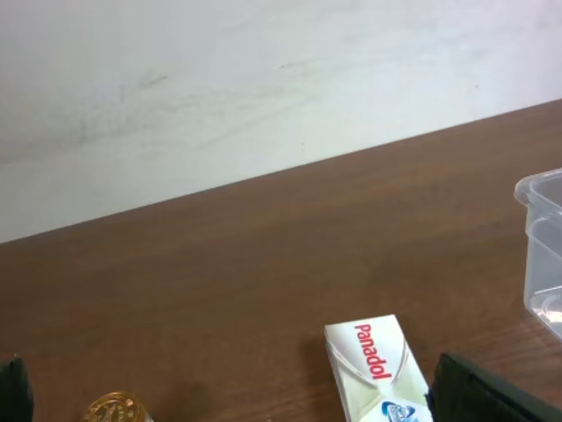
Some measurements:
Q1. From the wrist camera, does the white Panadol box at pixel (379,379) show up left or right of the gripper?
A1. right

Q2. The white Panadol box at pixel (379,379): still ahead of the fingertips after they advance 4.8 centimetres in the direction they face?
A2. yep

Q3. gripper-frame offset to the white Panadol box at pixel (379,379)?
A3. 8.8 centimetres to the right, then 11.8 centimetres down, then 11.5 centimetres forward

